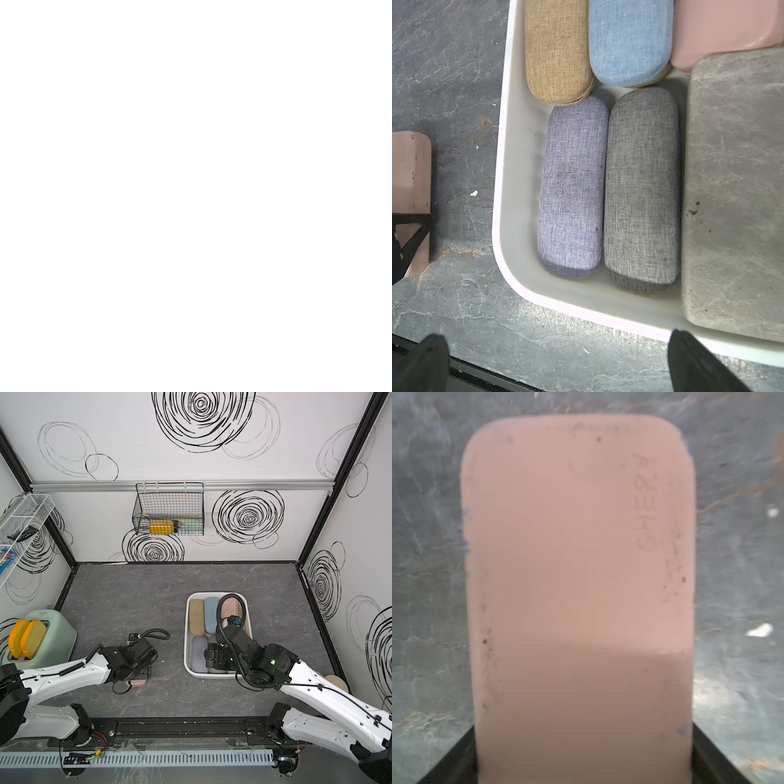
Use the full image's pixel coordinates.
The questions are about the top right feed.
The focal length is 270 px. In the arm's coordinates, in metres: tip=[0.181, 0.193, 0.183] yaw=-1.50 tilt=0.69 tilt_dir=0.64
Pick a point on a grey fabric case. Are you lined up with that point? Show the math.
Grey fabric case: at (641, 185)
Going straight down, the gripper lands at: (630, 276)
Error right in the picture ≈ 0.012 m
Error up in the picture ≈ 0.069 m
Picture right, in the arm's axes = (cos(yaw), sin(yaw)) = (cos(-1.50), sin(-1.50)) = (0.071, -0.997)
Picture up, in the arm's axes = (-sin(yaw), cos(yaw)) = (0.997, 0.071)
Move = error right · picture right + error up · picture up = 0.012 · (0.071, -0.997) + 0.069 · (0.997, 0.071) = (0.070, -0.007) m
New position = tip + move = (0.181, 0.193) + (0.070, -0.007) = (0.251, 0.186) m
Distance to move = √(0.070² + (-0.007)²) = 0.070 m
Lined up (within 0.02 m)? 0.070 ≥ 0.02, so no
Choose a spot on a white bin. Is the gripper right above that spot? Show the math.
White bin: at (504, 202)
Going straight down, the gripper lands at: (630, 276)
Error right in the picture ≈ -0.100 m
Error up in the picture ≈ 0.057 m
Picture right, in the arm's axes = (cos(yaw), sin(yaw)) = (cos(-1.50), sin(-1.50)) = (0.071, -0.997)
Picture up, in the arm's axes = (-sin(yaw), cos(yaw)) = (0.997, 0.071)
Move = error right · picture right + error up · picture up = -0.100 · (0.071, -0.997) + 0.057 · (0.997, 0.071) = (0.050, 0.104) m
New position = tip + move = (0.181, 0.193) + (0.050, 0.104) = (0.231, 0.297) m
Distance to move = √(0.050² + 0.104²) = 0.115 m
Lined up (within 0.02 m)? 0.115 ≥ 0.02, so no
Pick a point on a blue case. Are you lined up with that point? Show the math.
Blue case: at (630, 13)
Going straight down, the gripper lands at: (630, 276)
Error right in the picture ≈ 0.013 m
Error up in the picture ≈ 0.177 m
Picture right, in the arm's axes = (cos(yaw), sin(yaw)) = (cos(-1.50), sin(-1.50)) = (0.071, -0.997)
Picture up, in the arm's axes = (-sin(yaw), cos(yaw)) = (0.997, 0.071)
Move = error right · picture right + error up · picture up = 0.013 · (0.071, -0.997) + 0.177 · (0.997, 0.071) = (0.177, 0.000) m
New position = tip + move = (0.181, 0.193) + (0.177, 0.000) = (0.358, 0.193) m
Distance to move = √(0.177² + 0.000²) = 0.177 m
Lined up (within 0.02 m)? 0.177 ≥ 0.02, so no
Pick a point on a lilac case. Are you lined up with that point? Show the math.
Lilac case: at (572, 189)
Going straight down, the gripper lands at: (630, 276)
Error right in the picture ≈ -0.046 m
Error up in the picture ≈ 0.067 m
Picture right, in the arm's axes = (cos(yaw), sin(yaw)) = (cos(-1.50), sin(-1.50)) = (0.071, -0.997)
Picture up, in the arm's axes = (-sin(yaw), cos(yaw)) = (0.997, 0.071)
Move = error right · picture right + error up · picture up = -0.046 · (0.071, -0.997) + 0.067 · (0.997, 0.071) = (0.064, 0.051) m
New position = tip + move = (0.181, 0.193) + (0.064, 0.051) = (0.245, 0.244) m
Distance to move = √(0.064² + 0.051²) = 0.082 m
Lined up (within 0.02 m)? 0.082 ≥ 0.02, so no
